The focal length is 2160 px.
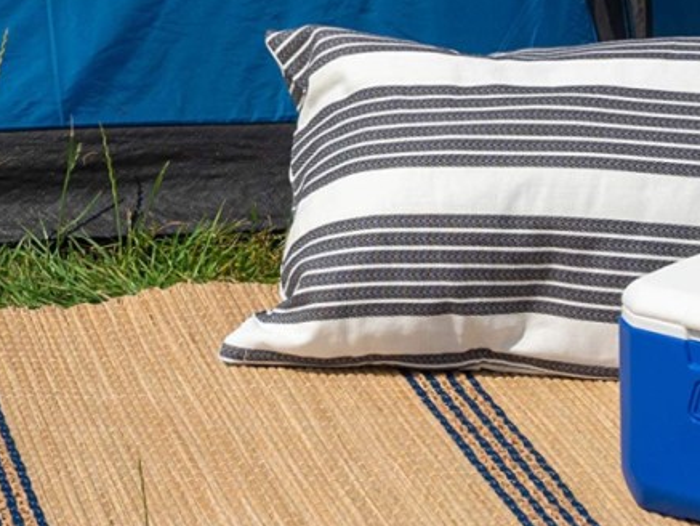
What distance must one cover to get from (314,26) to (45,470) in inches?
36.5

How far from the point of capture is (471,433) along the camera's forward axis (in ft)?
9.62

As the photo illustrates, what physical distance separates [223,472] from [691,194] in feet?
2.48

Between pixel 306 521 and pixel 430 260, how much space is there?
0.48m

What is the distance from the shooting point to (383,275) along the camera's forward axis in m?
3.02

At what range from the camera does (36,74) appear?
12.2 ft

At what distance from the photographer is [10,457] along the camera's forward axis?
2900 millimetres

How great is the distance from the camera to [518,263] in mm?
3004

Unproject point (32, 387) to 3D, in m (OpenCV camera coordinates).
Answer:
(-0.46, 0.18, 3.14)

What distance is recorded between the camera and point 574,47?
3269 mm

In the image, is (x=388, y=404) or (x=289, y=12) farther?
(x=289, y=12)

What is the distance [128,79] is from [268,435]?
3.26ft

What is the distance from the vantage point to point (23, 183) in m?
3.74

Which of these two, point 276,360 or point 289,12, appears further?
point 289,12

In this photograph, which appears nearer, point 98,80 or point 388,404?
point 388,404

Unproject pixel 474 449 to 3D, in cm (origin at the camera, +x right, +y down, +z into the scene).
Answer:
(17, 25, 288)

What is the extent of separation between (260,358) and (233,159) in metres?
0.69

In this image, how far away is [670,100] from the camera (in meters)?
3.07

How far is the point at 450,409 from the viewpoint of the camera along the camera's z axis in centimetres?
301

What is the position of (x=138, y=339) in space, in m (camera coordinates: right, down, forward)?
(-0.32, 0.12, 3.32)

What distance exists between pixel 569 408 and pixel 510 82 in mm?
487
